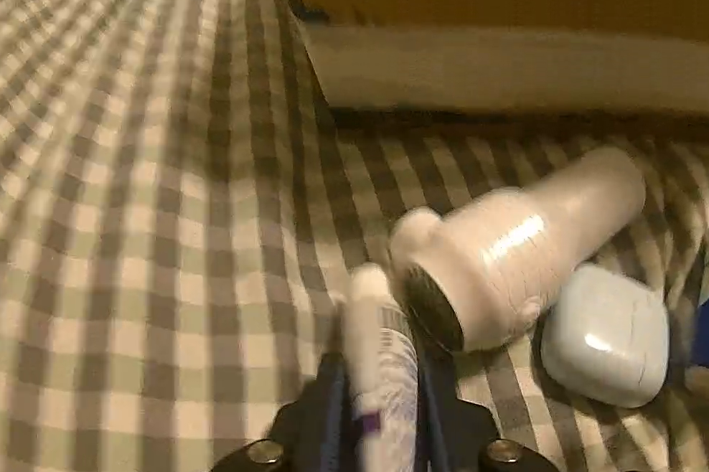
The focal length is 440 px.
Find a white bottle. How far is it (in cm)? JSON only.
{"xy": [524, 262], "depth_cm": 12.2}
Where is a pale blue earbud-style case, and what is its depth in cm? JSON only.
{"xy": [605, 338], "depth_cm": 13.0}
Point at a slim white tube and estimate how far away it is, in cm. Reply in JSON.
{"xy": [384, 411], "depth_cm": 9.8}
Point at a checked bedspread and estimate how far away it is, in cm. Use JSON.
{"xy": [75, 196], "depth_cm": 13.9}
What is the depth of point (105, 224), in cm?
13.6
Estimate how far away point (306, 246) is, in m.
0.172
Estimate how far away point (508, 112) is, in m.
0.194
